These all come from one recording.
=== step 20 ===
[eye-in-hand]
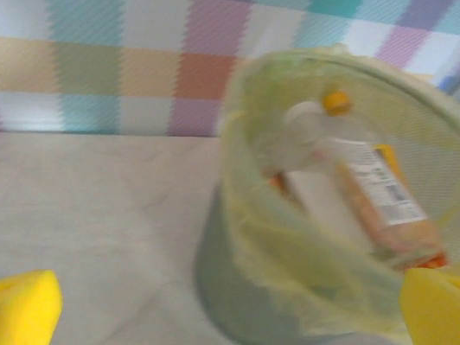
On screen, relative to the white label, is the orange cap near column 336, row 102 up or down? Up
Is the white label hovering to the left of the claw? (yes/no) No
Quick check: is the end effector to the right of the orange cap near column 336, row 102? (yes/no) No
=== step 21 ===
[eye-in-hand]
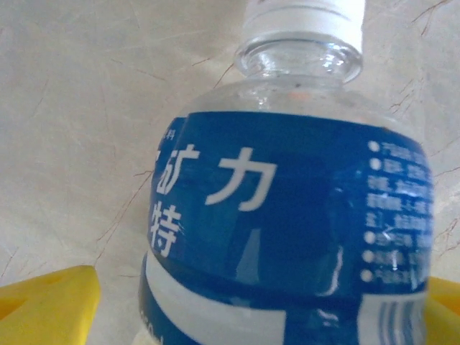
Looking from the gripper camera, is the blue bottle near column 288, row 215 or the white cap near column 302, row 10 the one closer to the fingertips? The blue bottle
